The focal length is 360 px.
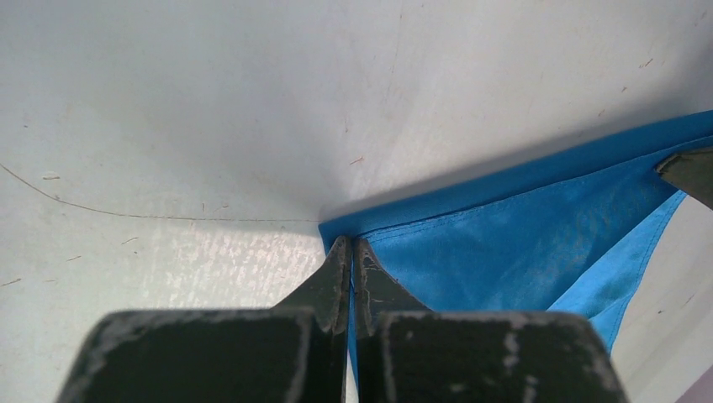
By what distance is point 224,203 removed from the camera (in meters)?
0.127

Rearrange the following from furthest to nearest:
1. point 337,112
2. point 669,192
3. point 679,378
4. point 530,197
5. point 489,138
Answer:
point 679,378 → point 669,192 → point 530,197 → point 489,138 → point 337,112

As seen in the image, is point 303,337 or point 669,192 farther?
point 669,192

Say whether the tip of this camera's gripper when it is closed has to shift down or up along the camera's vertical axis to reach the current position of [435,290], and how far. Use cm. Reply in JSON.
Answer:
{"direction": "down", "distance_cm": 2.7}

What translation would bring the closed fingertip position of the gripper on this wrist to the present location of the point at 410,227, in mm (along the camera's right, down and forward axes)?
(25, -7, 11)

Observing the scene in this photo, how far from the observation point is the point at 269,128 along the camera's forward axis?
12.0 cm

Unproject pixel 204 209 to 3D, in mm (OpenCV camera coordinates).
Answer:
(-53, 2, 125)

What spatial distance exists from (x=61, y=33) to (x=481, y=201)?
16.0 centimetres

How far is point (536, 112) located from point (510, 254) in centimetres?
8.0

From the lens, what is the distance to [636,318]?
1.126 feet

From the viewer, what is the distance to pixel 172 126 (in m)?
0.108

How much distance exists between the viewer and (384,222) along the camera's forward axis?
0.509ft

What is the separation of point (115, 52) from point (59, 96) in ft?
0.062

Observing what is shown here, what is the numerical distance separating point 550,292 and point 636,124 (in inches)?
4.43

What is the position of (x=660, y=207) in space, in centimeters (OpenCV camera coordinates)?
(20.0, 0.3, 23.7)

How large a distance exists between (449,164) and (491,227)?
1.88 inches

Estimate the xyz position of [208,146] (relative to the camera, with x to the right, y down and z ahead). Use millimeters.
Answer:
(-48, -18, 115)

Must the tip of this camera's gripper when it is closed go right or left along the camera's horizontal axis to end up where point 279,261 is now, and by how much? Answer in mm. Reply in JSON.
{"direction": "left", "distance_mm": 31}

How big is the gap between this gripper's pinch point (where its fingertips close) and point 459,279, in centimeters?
7.3

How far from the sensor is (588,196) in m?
0.202

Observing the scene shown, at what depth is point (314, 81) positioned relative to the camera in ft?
0.387

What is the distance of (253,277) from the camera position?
147 mm

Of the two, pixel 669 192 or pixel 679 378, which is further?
pixel 679 378

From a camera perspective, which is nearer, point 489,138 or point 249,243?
point 249,243

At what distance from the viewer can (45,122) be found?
0.096 metres

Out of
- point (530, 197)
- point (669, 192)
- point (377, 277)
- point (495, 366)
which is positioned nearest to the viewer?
point (495, 366)

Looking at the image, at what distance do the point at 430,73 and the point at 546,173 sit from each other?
8.8 centimetres
